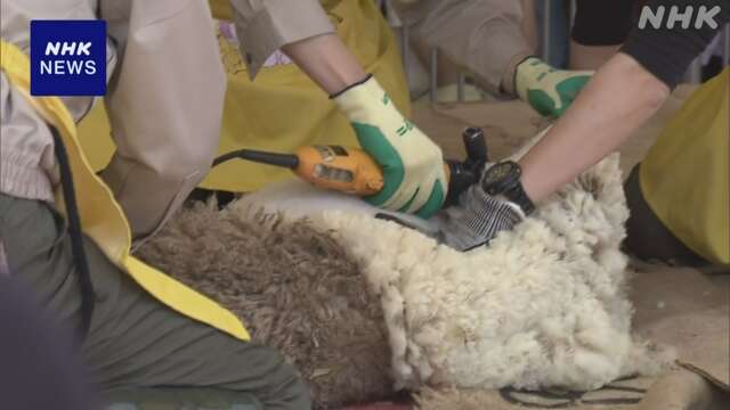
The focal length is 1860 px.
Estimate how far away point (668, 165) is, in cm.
266.3
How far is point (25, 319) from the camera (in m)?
1.29
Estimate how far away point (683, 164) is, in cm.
264.3
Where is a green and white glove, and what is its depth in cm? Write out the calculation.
Pixel: (396, 150)
Endpoints: (354, 84), (435, 213)
Size in the image = √((435 - 354)² + (213 - 84)²) = 152 px
Real size ≈ 19.0 cm
Depth = focal length × real size / size in the image = 1860 × 19.0 / 152 = 232.5 cm
